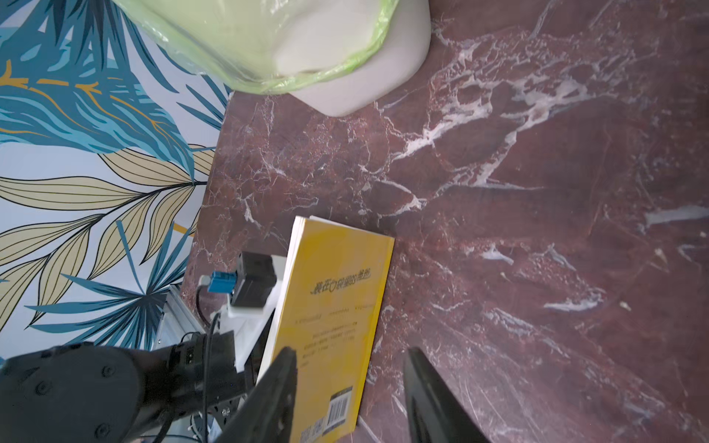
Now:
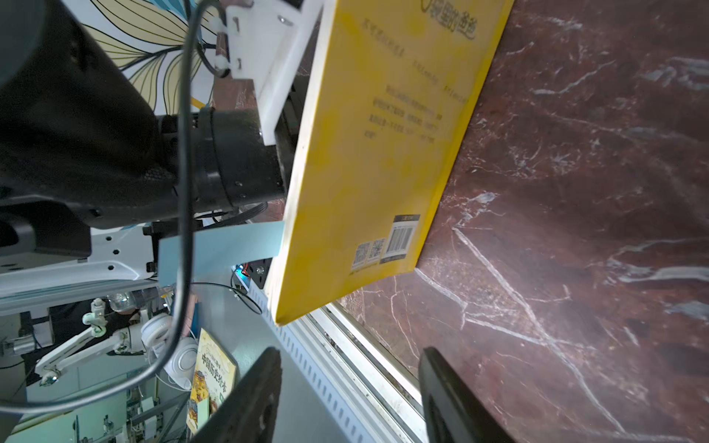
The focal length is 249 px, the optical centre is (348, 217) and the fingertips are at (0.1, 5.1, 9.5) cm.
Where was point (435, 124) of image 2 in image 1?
[353, 328]
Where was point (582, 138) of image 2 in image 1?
[461, 345]
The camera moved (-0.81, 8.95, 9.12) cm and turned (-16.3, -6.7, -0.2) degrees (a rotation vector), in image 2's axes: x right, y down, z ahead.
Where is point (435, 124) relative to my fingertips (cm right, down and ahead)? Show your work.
Same point in image 1: (353, 328)
Lens distortion: small, but non-square pixels can throw off triangulation
Depth by eye ≈ 16.6 cm
Right of the camera ≈ 5.8 cm
Down from the camera ≈ -5.8 cm
From the fingertips = (right, down, depth) - fingertips = (5.8, -5.8, 16.6) - (0.1, 5.1, 9.5) = (5.7, -10.9, 7.1) cm
Between the fingers? no
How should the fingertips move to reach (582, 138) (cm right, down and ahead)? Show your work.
Same point in image 1: (461, 345)
Lens distortion: small, but non-square pixels can throw off triangulation
Depth by eye ≈ 15.2 cm
Right of the camera ≈ 14.3 cm
Down from the camera ≈ -4.5 cm
From the fingertips = (right, down, depth) - fingertips = (14.3, -4.5, 15.2) - (0.1, 5.1, 9.5) = (14.2, -9.6, 5.7) cm
Between the fingers? no
